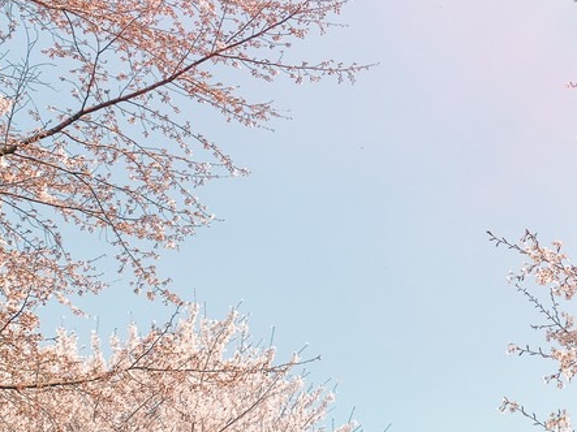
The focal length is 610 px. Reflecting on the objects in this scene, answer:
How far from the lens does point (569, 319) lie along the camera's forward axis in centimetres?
413

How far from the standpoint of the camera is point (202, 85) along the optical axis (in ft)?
11.9

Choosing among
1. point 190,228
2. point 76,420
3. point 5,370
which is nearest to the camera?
point 5,370

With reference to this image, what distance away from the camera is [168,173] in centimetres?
393

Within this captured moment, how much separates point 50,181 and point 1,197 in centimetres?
26

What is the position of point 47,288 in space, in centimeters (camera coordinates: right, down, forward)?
(-142, 42, 386)

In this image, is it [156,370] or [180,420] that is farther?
[180,420]

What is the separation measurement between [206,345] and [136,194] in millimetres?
6083

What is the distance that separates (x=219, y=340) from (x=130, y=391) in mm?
6199

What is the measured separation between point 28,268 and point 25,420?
2125 millimetres

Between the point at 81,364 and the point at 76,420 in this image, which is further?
the point at 76,420

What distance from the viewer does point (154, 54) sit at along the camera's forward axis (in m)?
3.53

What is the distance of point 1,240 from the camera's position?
3798 mm

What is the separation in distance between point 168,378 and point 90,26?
214cm

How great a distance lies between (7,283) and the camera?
3638 mm

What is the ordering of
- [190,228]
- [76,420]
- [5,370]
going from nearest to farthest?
[5,370] → [190,228] → [76,420]

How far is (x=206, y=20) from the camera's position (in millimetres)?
3611

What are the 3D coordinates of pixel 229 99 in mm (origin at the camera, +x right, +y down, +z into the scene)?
(-345, -713, 3709)

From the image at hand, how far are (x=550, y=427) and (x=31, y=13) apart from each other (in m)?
4.29

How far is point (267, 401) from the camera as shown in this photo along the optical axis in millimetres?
10494

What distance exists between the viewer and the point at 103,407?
4476 mm

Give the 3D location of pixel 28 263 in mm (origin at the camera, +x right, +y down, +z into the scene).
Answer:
(-1544, 273, 3894)

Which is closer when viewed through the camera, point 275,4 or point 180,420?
point 275,4
